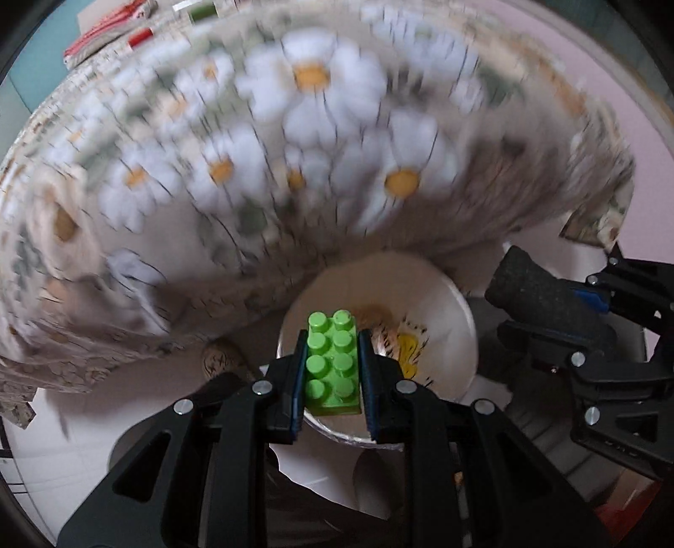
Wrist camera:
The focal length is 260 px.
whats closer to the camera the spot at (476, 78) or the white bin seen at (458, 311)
the spot at (476, 78)
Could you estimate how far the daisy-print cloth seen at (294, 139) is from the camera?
10.7 cm
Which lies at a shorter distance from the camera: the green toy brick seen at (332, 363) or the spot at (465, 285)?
the green toy brick seen at (332, 363)
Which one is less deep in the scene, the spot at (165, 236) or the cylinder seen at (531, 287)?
the cylinder seen at (531, 287)
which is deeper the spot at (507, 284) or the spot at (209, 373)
the spot at (209, 373)
